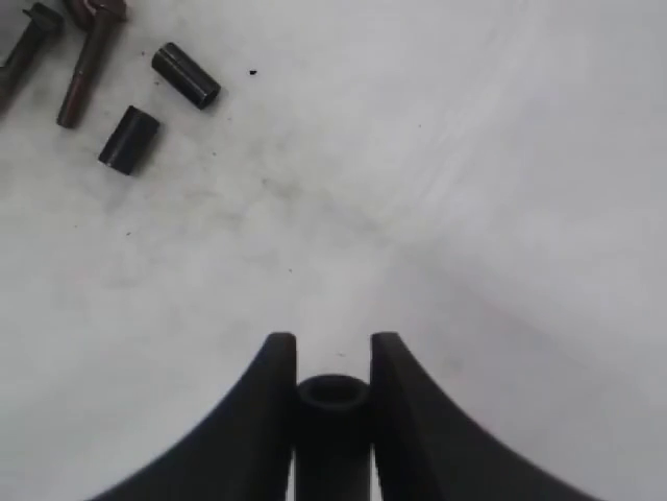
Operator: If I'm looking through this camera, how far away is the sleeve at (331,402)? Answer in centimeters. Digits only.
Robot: 10.7
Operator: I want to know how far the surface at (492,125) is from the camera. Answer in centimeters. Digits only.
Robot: 31.0
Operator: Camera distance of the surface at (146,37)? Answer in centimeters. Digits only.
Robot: 28.5
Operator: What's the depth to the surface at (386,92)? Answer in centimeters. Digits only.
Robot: 30.2
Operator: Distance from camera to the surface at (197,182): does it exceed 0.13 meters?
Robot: yes
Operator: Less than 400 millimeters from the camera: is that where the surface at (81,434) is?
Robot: yes
